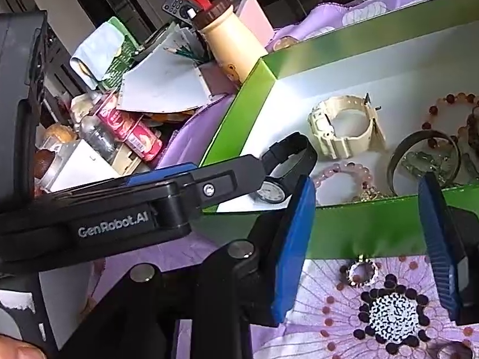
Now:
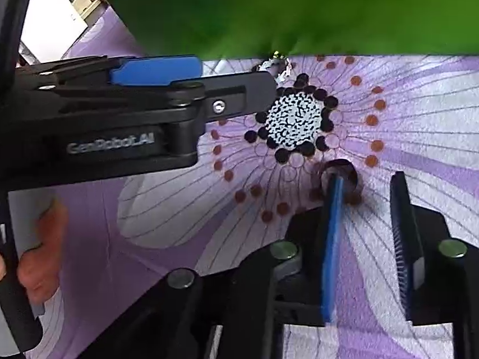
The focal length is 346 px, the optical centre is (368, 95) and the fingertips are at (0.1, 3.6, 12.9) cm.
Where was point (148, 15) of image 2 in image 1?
[227, 229]
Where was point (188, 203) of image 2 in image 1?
out of view
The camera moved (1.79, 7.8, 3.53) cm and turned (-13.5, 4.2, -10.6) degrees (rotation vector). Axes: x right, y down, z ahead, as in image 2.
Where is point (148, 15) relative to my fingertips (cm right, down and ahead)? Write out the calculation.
Match in image 1: (227, 229)
Lens distortion: too large to triangulate
Depth ~ 19.5 cm
Right of the camera ~ -14.9 cm
Down from the camera ~ -5.4 cm
From the fingertips = (right, down, depth) - fingertips = (-14.9, -5.4, 19.5) - (0.1, 3.6, 12.9) = (-15.0, -9.0, 6.6) cm
Between the fingers? no
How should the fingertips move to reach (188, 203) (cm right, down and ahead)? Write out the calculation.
Match in image 1: out of view, so can't triangulate
Depth ~ 15.4 cm
Right of the camera ~ -9.3 cm
Down from the camera ~ 5.6 cm
From the fingertips = (right, down, depth) - fingertips = (-9.3, 5.6, 15.4) - (0.1, 3.6, 12.9) = (-9.4, 2.0, 2.5) cm
Between the fingers? no
